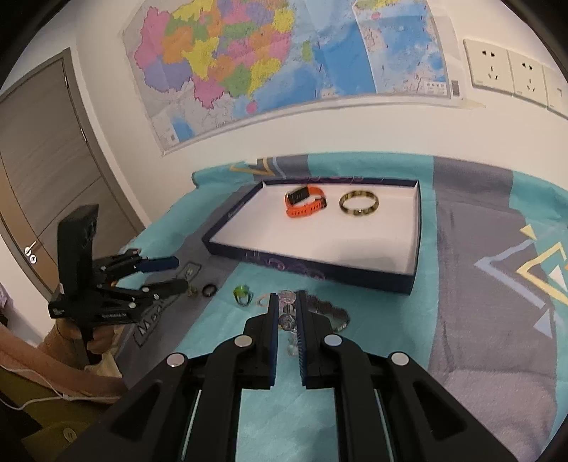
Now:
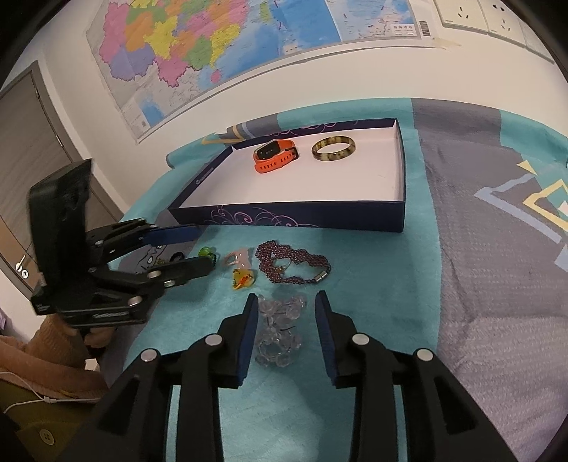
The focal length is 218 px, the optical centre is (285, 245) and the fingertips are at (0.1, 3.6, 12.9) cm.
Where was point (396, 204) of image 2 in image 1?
[407, 276]
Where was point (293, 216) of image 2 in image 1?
[322, 271]
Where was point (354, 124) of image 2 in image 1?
[380, 181]
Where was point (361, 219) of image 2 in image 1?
[378, 283]
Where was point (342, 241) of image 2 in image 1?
[360, 298]
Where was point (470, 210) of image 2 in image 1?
[468, 279]
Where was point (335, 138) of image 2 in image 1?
[361, 192]
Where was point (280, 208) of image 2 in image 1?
[311, 263]
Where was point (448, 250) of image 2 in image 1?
[443, 314]
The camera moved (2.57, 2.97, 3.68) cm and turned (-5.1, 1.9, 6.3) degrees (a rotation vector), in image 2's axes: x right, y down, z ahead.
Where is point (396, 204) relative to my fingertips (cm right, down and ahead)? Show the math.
Match in image 1: (407, 276)
Lens distortion: too large to triangulate
Depth by eye ≈ 13.8 cm
Right of the camera ≈ 7.8 cm
Down from the camera ≈ -2.9 cm
From the fingertips = (right, down, depth) - fingertips = (7.8, -2.9, 13.8) - (0.1, 3.6, 12.9) = (7.7, -6.5, 0.9) cm
Between the fingers? no
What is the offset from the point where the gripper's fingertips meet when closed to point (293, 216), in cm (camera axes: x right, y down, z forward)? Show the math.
Match in image 1: (322, 271)
Lens distortion: small
Corrected for the turn = (322, 271) rotated by (5.1, -1.9, -6.3) degrees = (316, 248)
Parallax in y = 248 - 216 = 32 px
Pixels from centre = 248 - 245 = 3 px
Depth = (focal length * move down - pixels from centre * move ahead) / parallax = (218 * 2.97 - 3 * 3.68) / 32 = (647.46 - 11.04) / 32 = 636.42 / 32 = 19.9 cm
Right of the camera = (x - centre x) * depth / focal length = (293 - 285) * 19.9 / 218 = 0.7 cm
Down from the camera = (y - centre y) * depth / focal length = (216 - 245) * 19.9 / 218 = -2.6 cm
From the fingertips = (right, down, depth) - fingertips = (0.7, -2.6, 19.9) - (0.1, 3.6, 12.9) = (0.6, -6.2, 7.0) cm
Between the fingers? no
